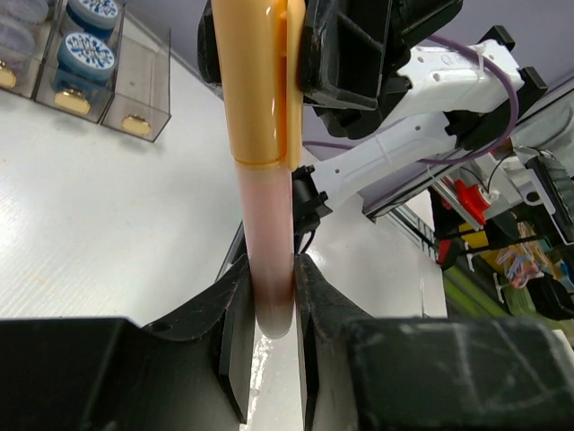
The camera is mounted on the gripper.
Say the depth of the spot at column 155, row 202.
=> The depth is 50.1 centimeters.
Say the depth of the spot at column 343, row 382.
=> The depth is 3.1 centimeters.
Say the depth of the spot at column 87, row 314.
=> The depth is 37.6 centimeters.
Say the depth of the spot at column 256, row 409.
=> The depth is 9.3 centimeters.
